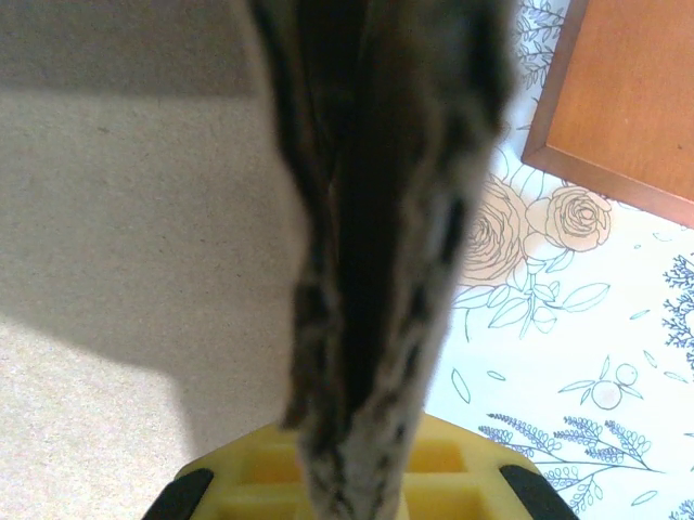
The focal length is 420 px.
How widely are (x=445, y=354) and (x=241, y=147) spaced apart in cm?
10.5

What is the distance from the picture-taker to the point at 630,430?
15.5 centimetres

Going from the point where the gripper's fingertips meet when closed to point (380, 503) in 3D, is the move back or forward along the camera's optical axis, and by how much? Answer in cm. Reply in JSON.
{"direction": "back", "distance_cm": 3.7}

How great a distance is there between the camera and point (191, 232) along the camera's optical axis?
14.9 cm

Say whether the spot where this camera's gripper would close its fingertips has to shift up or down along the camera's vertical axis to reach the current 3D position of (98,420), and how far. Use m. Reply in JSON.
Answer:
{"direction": "down", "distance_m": 0.018}

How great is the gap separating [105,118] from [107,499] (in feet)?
0.428

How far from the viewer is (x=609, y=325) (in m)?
0.159

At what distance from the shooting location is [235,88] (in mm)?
156

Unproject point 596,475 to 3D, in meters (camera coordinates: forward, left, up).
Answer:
(0.152, -0.090, -0.078)

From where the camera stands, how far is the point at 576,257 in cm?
16.0

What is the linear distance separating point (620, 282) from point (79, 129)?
0.208 meters

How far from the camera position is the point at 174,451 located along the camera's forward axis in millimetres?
140

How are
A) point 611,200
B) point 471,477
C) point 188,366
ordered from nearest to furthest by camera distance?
point 471,477
point 188,366
point 611,200

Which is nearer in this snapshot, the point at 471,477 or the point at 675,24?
the point at 471,477

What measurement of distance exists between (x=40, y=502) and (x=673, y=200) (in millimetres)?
239

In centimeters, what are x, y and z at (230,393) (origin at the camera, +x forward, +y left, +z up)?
(14.4, 4.1, -4.6)

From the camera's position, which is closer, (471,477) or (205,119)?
(471,477)

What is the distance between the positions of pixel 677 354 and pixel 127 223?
209 mm

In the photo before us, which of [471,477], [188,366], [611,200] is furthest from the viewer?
[611,200]

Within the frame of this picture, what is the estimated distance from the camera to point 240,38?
158mm

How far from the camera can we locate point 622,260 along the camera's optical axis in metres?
0.162

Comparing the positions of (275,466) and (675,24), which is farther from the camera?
(675,24)

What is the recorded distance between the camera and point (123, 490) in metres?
0.138

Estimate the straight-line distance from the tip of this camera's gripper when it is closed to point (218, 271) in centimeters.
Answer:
7.9

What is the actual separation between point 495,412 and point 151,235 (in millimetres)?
137

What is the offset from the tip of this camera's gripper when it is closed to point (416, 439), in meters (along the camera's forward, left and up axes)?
(-0.020, -0.010, 0.005)

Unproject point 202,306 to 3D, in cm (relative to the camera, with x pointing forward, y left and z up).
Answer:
(14.6, 5.1, -1.6)
